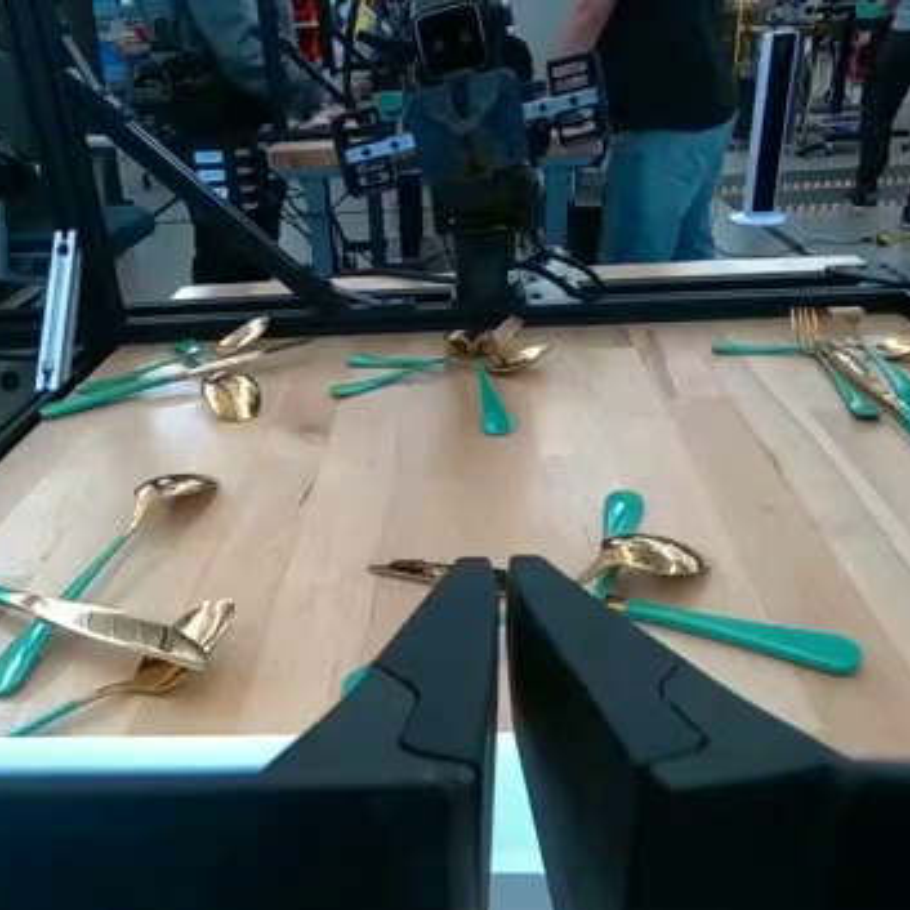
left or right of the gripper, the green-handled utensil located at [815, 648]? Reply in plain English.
In the photo, the green-handled utensil located at [815, 648] is found to the right of the gripper.

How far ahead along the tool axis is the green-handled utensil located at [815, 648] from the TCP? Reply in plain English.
Along where the gripper points, the separation between its tips and the green-handled utensil located at [815, 648] is 222 mm.

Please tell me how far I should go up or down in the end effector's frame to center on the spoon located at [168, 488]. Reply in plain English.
The up/down move of the end effector in its own frame that lines it up with the spoon located at [168, 488] is 142 mm down.

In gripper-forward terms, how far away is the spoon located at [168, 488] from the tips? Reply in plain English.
Counting only the direction the gripper points, the spoon located at [168, 488] is ahead of the jaw tips by 389 mm.

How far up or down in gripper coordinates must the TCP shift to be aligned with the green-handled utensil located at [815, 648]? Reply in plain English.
The up/down move of the end effector in its own frame that lines it up with the green-handled utensil located at [815, 648] is 150 mm down.

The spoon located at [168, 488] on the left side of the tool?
yes

